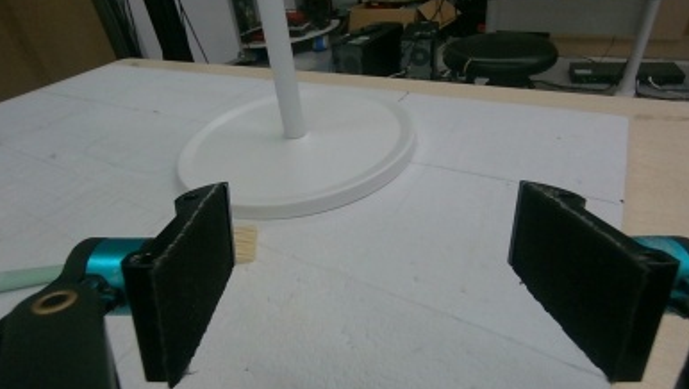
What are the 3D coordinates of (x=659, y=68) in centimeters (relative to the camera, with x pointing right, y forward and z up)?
(153.5, 192.5, 61.5)

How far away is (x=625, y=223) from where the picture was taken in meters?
0.225

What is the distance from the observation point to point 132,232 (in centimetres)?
27.0

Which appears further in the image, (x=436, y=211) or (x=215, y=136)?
(x=215, y=136)

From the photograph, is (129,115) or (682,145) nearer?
(682,145)

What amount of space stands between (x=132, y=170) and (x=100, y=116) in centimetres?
18.8

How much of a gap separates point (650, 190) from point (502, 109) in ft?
0.464

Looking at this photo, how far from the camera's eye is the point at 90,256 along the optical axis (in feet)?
0.231

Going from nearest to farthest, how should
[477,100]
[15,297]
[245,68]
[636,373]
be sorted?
[636,373] → [15,297] → [477,100] → [245,68]

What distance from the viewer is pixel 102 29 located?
182.4cm

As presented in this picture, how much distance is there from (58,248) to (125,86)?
386 millimetres

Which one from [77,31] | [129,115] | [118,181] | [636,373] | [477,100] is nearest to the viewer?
[636,373]

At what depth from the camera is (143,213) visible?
0.288m

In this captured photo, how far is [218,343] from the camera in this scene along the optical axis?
0.620 feet

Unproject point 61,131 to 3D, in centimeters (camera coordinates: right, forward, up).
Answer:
(-34.0, 45.1, 7.6)

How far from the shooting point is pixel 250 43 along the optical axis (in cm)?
291.9

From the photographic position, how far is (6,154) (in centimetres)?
41.4

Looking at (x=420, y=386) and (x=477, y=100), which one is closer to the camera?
(x=420, y=386)

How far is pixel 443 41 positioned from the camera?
1.892 m

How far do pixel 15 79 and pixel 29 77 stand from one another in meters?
0.052

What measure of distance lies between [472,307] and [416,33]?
1779 mm

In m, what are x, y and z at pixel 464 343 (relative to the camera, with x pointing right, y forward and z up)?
(0.054, 0.175, -0.067)

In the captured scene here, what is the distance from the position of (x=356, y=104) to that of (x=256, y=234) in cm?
18.5
